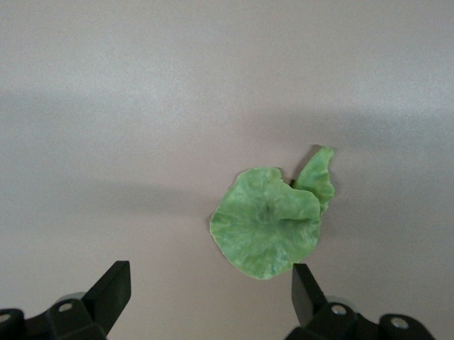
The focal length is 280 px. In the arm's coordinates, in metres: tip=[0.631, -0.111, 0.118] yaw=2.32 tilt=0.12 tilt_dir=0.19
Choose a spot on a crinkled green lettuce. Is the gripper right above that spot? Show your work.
Crinkled green lettuce: at (265, 222)
Where the gripper would land: (226, 211)
Error right in the picture ≈ 0.039 m
Error up in the picture ≈ -0.011 m
Picture right, in the arm's axes = (cos(yaw), sin(yaw)) = (cos(2.32), sin(2.32)) = (-0.681, 0.732)
Picture up, in the arm's axes = (-sin(yaw), cos(yaw)) = (-0.732, -0.681)
Move = error right * picture right + error up * picture up = 0.039 * (-0.681, 0.732) + (-0.011) * (-0.732, -0.681) = (-0.019, 0.036) m
Goal = tip + move = (0.631, -0.111) + (-0.019, 0.036) = (0.612, -0.075) m
Length of the move = sqrt((-0.019)^2 + 0.036^2) = 0.041 m
Lined up (within 0.02 m)? 0.041 >= 0.02, so no
